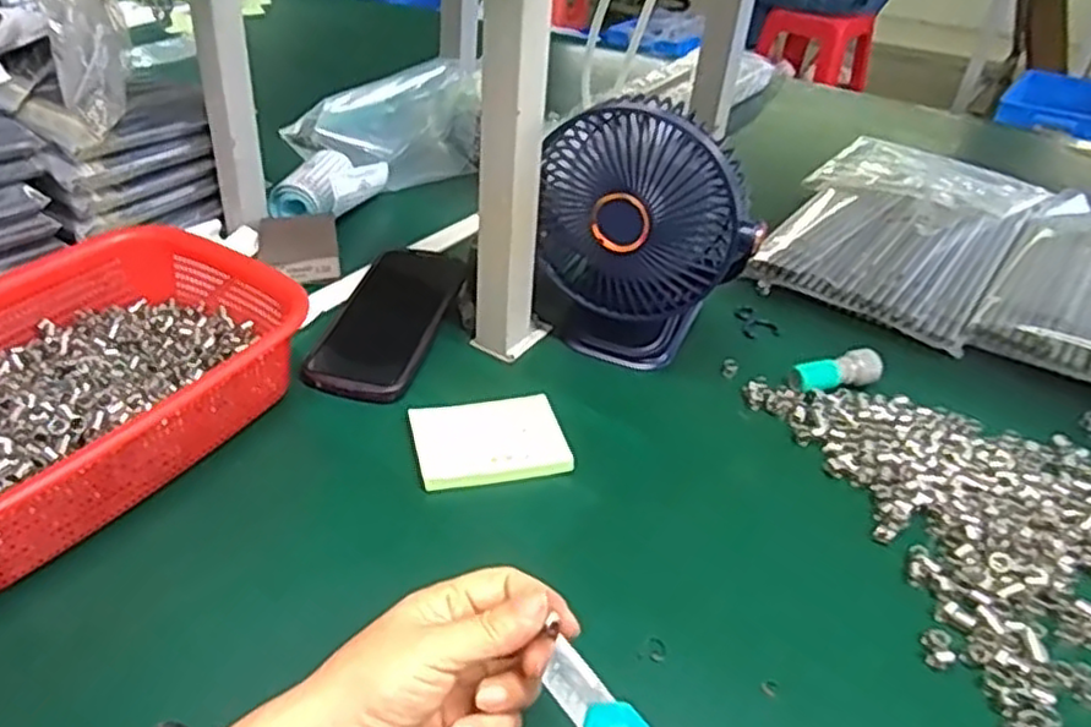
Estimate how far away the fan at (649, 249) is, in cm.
55.9
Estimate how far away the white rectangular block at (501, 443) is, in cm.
51.9
